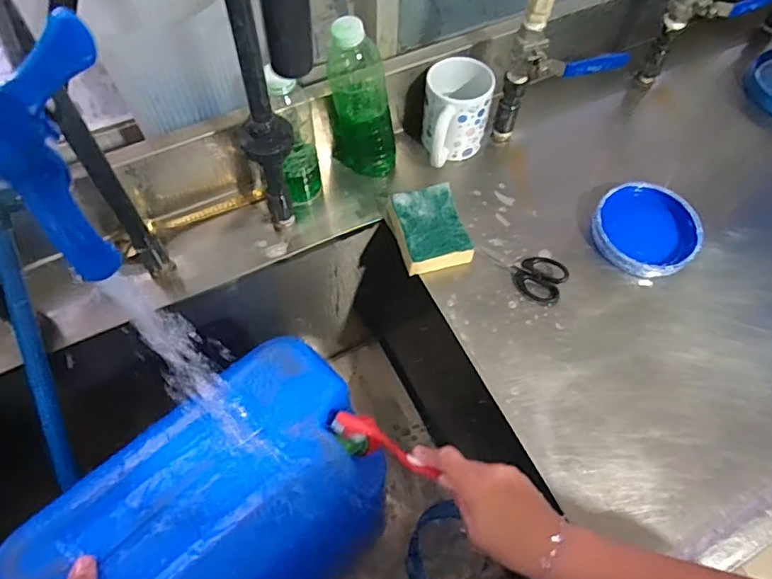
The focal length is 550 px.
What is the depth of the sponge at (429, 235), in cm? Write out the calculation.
Edge pixels: (412, 190), (445, 269)
Physical size ~ 9.9 cm
Size in the image = sqrt((445 - 412)**2 + (269 - 190)**2) = 86 px
Depth = focal length * physical size / size in the image = 550 * 9.9 / 86 = 63.3 cm
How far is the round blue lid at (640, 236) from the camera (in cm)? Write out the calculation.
Edge pixels: (590, 231), (704, 231)
Physical size ~ 13.3 cm
Size in the image = 704 - 590 = 114 px
Depth = focal length * physical size / size in the image = 550 * 13.3 / 114 = 64.2 cm
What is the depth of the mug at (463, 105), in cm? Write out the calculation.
Edge pixels: (448, 57), (440, 167)
Physical size ~ 13.7 cm
Size in the image = sqrt((448 - 440)**2 + (167 - 57)**2) = 110 px
Depth = focal length * physical size / size in the image = 550 * 13.7 / 110 = 68.5 cm
